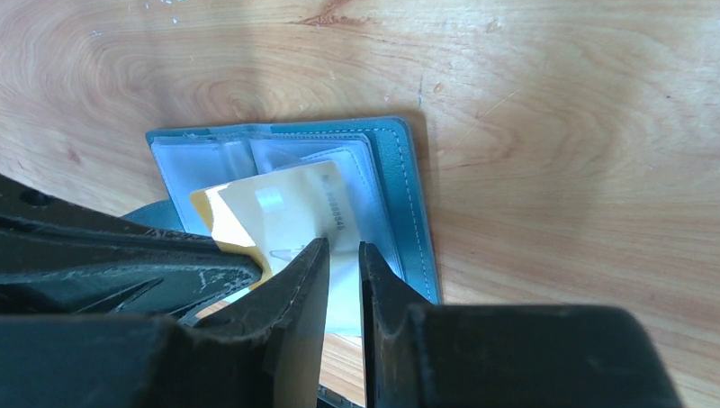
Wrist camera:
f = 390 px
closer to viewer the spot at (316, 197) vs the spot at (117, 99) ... the spot at (316, 197)
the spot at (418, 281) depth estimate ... 6 inches
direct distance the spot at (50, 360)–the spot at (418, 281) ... 5 inches
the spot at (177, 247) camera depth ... 6 inches
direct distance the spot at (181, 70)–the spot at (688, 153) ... 7 inches
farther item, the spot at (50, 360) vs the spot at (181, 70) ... the spot at (181, 70)
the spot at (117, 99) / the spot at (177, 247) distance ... 5 inches
